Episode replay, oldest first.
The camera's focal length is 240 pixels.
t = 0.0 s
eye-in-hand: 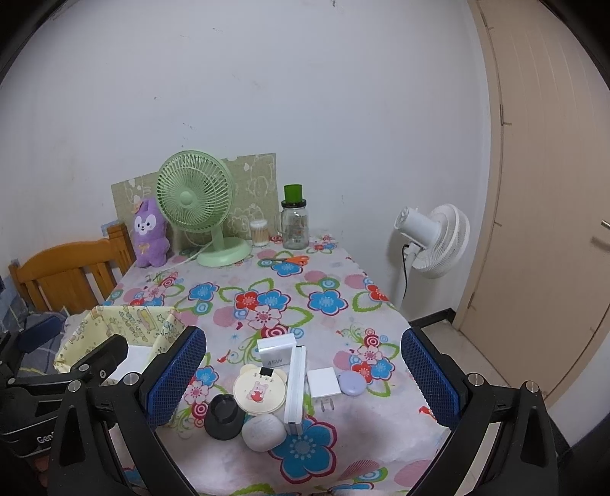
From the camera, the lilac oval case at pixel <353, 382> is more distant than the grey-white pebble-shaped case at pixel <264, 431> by 7 centimetres.
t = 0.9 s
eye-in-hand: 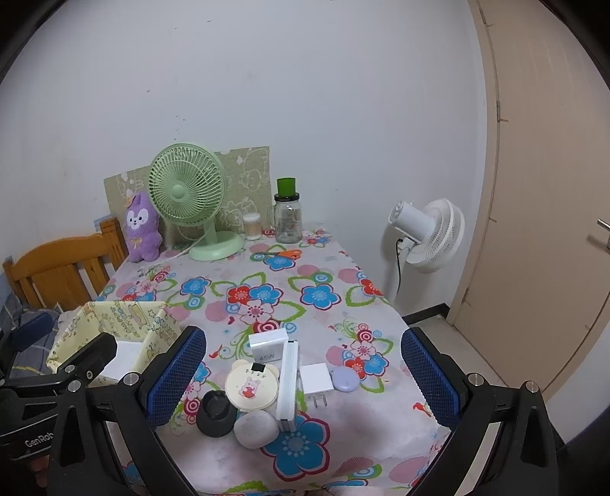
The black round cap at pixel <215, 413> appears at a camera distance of 24 centimetres.
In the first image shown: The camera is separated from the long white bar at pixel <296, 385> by 26 centimetres.
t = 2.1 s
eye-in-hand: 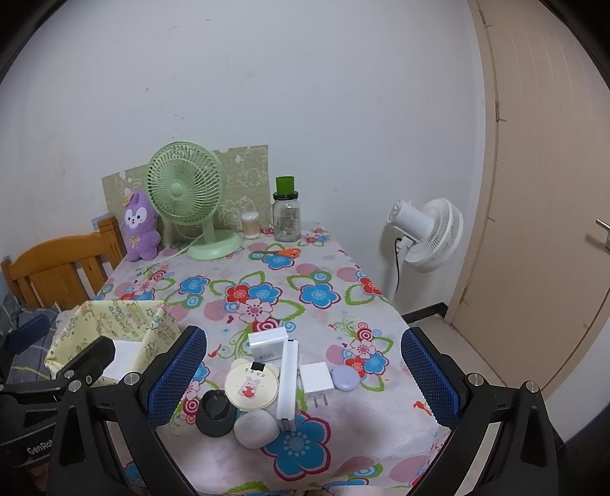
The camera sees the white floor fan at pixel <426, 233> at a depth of 73 centimetres.
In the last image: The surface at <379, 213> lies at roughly 88 centimetres from the camera.
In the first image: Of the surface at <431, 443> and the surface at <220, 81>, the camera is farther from the surface at <220, 81>.
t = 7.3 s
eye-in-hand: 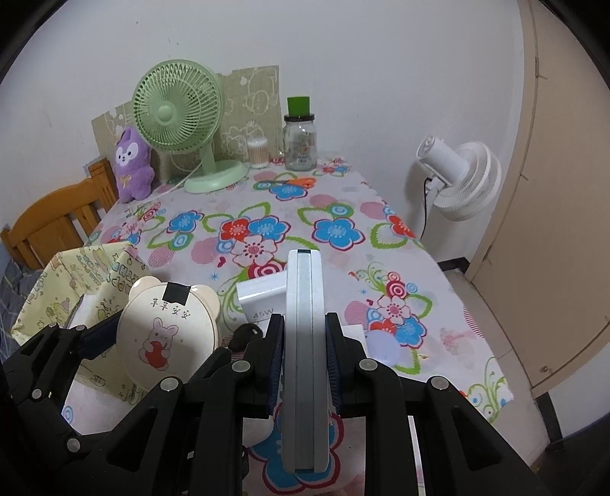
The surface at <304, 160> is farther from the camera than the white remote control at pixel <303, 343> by 42 centimetres.
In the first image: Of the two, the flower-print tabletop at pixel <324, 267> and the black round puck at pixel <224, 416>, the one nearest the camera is the black round puck.
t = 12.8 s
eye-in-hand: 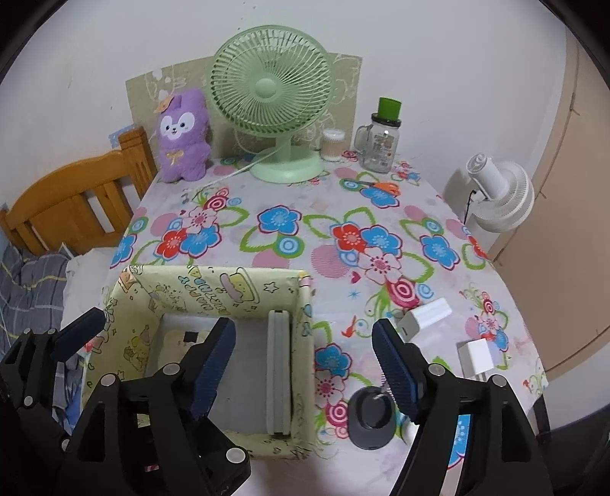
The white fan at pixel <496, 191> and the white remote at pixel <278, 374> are 83 centimetres apart.
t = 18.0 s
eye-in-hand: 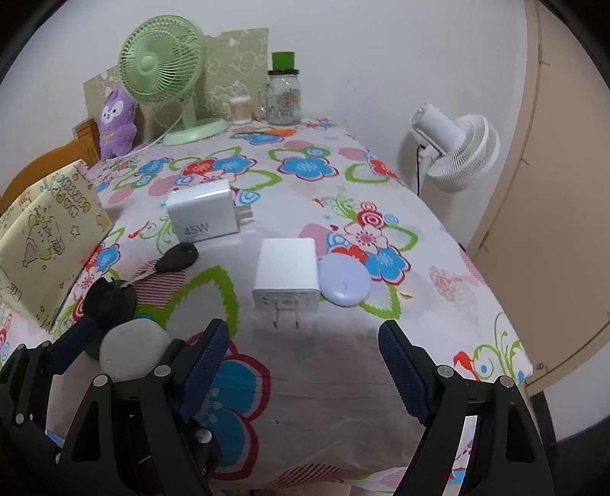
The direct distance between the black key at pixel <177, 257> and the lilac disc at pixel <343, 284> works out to 13 centimetres.
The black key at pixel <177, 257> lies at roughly 17 centimetres from the camera.
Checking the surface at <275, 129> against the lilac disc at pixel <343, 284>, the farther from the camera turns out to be the surface at <275, 129>.
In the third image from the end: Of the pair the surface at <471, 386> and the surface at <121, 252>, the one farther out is the surface at <121, 252>.
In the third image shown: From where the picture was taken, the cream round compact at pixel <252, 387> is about 27 centimetres away.
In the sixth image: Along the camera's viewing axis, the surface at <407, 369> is 8 centimetres out.
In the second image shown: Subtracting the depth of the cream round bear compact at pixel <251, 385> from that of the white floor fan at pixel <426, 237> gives 46 centimetres.
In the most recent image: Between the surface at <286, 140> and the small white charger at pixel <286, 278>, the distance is 34 centimetres.
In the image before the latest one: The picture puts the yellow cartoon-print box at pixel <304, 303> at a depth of 18 centimetres.
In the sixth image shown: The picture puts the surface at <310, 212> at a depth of 23 centimetres.
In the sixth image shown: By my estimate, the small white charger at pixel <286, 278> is 14 centimetres from the camera.
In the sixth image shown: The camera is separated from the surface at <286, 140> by 39 centimetres.
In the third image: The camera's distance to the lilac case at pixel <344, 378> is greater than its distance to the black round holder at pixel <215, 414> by 5 centimetres.
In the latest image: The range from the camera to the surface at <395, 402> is 11 centimetres.
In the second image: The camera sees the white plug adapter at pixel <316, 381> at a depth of 27 centimetres.
